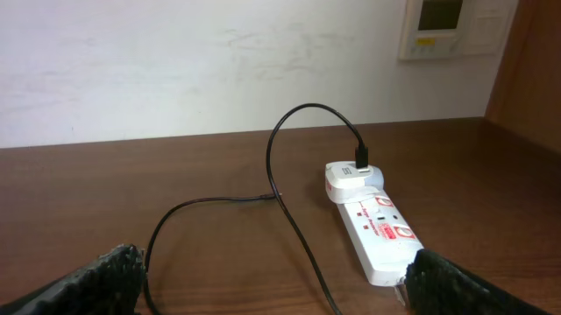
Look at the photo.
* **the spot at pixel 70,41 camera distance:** 20.1 in
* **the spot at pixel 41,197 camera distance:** 17.0 in
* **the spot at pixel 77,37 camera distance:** 20.0 in
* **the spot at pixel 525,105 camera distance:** 22.9 in
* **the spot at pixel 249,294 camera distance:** 10.9 in
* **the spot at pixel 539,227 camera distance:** 13.6 in
